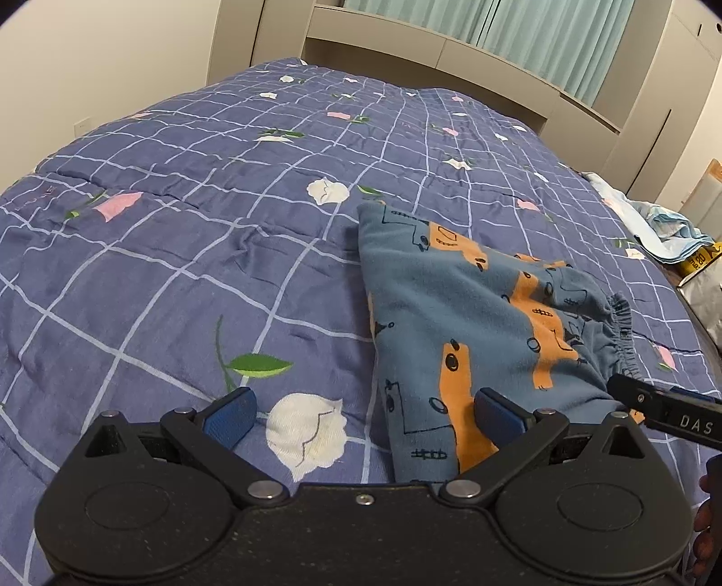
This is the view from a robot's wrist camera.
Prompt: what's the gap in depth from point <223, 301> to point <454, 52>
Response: 1091 millimetres

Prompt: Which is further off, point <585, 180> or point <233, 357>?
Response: point <585, 180>

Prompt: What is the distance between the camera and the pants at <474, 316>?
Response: 179 millimetres

